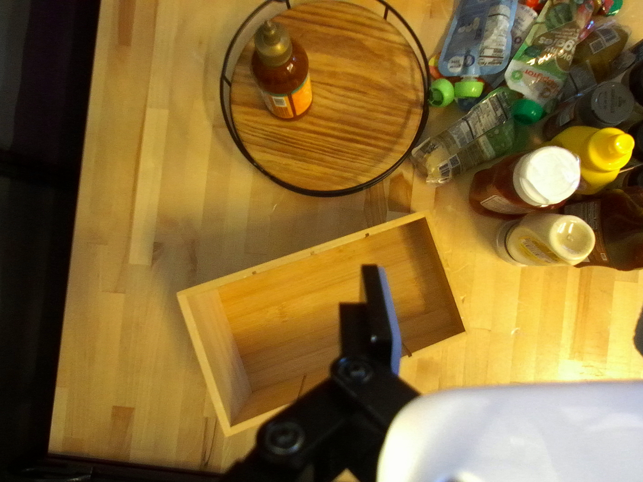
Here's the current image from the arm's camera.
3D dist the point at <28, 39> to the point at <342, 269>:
58 cm
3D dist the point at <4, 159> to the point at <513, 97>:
68 cm
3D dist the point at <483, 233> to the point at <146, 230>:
41 cm
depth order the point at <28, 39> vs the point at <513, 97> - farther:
the point at <28, 39>
